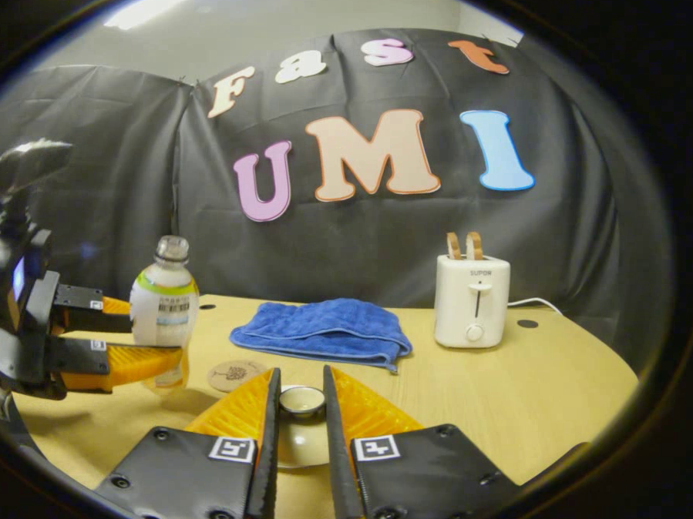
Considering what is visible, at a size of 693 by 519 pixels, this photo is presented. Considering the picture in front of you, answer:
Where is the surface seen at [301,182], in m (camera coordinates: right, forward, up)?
(-0.149, 0.808, 0.304)

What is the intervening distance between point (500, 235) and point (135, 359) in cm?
76.4

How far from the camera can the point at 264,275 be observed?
890 mm

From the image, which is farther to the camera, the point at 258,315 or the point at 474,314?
the point at 258,315

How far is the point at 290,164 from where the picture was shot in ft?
2.68

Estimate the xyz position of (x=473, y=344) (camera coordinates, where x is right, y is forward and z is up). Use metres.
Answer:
(0.225, 0.363, -0.158)

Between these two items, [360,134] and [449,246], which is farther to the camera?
[360,134]

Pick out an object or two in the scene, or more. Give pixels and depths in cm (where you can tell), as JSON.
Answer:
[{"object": "folded blue towel", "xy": [323, 331], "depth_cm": 40.8}, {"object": "teacup lid", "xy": [301, 401], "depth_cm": 10.9}, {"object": "round coaster", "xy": [235, 371], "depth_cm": 29.9}, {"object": "white toaster", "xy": [472, 300], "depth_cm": 36.4}, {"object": "wooden table", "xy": [504, 396]}]

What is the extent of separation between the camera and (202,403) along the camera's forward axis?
0.714 ft

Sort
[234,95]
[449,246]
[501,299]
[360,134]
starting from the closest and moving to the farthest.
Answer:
[501,299] < [449,246] < [360,134] < [234,95]

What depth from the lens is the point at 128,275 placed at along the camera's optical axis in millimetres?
757

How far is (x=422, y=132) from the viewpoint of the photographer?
0.65 meters

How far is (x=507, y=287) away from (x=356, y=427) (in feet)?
1.26

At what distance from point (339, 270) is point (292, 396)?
68.4 centimetres

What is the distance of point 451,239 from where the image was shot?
1.529 feet

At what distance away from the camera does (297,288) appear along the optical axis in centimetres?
85.0

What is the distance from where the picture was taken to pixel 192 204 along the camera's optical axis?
979 mm

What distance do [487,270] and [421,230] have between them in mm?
360
